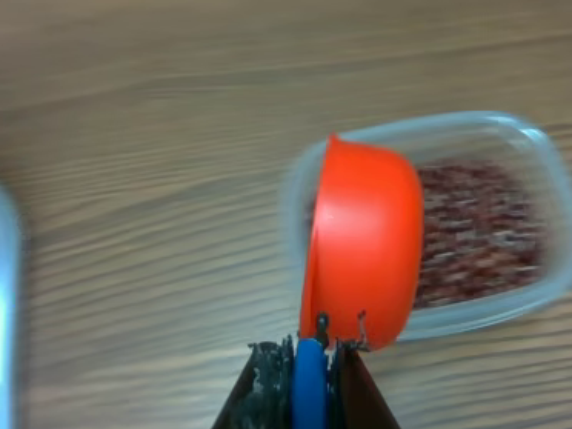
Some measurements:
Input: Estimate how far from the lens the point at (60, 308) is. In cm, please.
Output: about 34 centimetres
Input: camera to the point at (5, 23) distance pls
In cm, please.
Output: about 45 centimetres
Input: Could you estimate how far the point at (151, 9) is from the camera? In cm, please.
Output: about 44 centimetres
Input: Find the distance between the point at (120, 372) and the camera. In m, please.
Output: about 0.32 metres
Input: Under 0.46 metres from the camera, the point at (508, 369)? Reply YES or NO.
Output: YES
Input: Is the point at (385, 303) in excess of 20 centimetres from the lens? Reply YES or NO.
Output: NO
